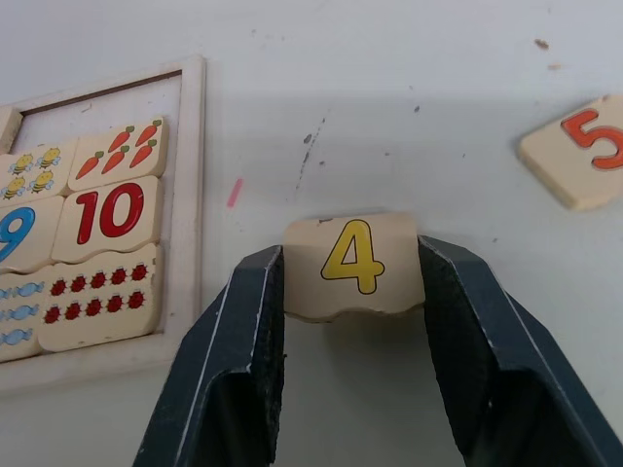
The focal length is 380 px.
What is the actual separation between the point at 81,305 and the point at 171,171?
5.3cm

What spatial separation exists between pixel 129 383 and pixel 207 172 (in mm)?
71

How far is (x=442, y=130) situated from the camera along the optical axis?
0.124 meters

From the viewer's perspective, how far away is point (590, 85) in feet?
0.400

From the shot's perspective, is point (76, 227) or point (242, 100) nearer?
point (76, 227)

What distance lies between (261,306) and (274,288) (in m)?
0.012

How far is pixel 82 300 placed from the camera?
112 mm

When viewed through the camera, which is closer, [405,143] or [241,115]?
[405,143]

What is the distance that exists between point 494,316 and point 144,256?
0.096m

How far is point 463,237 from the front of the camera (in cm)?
10.5

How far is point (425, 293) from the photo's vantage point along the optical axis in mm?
90

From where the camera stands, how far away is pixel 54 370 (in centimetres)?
10.6

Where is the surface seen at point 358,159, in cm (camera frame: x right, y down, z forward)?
(1.6, -2.5, 12.5)

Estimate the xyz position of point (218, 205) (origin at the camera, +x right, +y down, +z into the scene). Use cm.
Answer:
(-3.1, -0.9, 12.6)

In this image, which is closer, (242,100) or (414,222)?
(414,222)

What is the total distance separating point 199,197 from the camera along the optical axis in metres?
0.127

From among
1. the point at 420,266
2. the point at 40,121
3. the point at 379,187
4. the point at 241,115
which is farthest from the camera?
the point at 40,121

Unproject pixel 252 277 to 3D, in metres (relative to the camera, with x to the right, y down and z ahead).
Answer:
(-0.012, 0.009, 0.077)

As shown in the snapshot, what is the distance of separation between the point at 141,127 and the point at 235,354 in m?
0.115

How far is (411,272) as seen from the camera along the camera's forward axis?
0.093m

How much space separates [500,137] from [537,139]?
0.034 ft

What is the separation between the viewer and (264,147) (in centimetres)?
13.5

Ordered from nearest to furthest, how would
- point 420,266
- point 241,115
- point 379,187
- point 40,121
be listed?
point 420,266 < point 379,187 < point 241,115 < point 40,121
